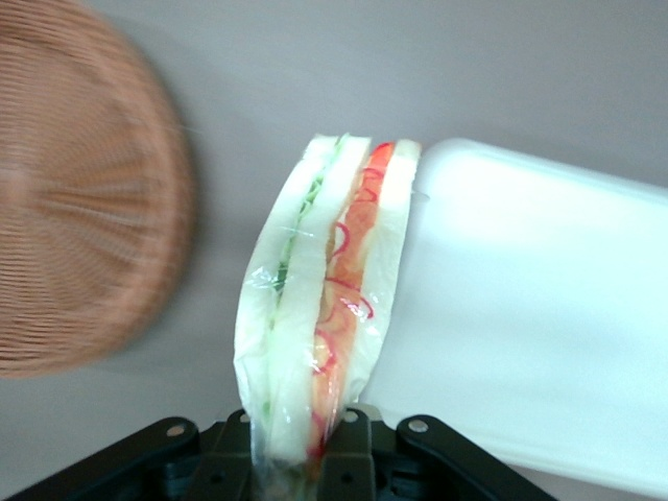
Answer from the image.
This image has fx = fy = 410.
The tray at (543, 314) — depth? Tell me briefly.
Depth: 34.7 centimetres.
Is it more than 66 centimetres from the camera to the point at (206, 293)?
No
